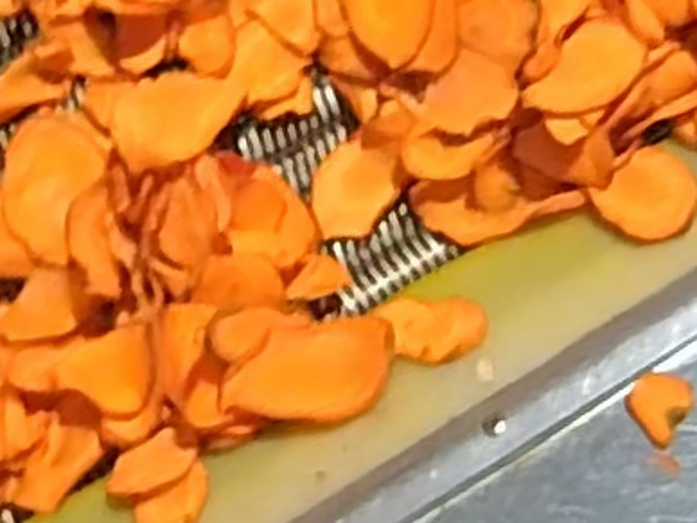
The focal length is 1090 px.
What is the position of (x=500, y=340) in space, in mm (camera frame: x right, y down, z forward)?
(55, 28, 391)

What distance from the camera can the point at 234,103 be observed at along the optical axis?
1.397ft

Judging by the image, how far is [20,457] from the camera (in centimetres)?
42.4

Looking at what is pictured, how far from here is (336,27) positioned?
17.11 inches

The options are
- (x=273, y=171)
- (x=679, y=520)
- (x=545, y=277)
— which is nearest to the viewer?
(x=679, y=520)

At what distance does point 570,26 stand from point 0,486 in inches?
10.82

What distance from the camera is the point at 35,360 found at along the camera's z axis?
418mm

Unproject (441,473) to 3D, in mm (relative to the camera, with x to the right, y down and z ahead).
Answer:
(31, 71, 368)

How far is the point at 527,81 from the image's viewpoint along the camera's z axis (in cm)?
41.2

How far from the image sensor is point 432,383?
39.1 cm

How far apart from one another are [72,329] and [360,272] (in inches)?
4.46

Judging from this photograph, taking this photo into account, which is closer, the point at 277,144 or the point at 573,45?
the point at 573,45

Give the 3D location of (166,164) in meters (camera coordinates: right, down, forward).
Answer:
(-0.067, -0.036, 0.410)

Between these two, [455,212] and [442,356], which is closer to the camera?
[442,356]

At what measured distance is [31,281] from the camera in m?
0.427

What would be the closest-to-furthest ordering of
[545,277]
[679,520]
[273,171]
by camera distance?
[679,520], [545,277], [273,171]

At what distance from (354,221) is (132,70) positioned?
0.107 metres

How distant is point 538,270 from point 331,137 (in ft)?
0.347

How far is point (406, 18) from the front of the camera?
0.426 metres

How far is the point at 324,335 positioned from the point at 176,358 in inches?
2.12

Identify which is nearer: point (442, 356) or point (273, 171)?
point (442, 356)

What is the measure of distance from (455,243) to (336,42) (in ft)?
0.308

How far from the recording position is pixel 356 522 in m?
0.369
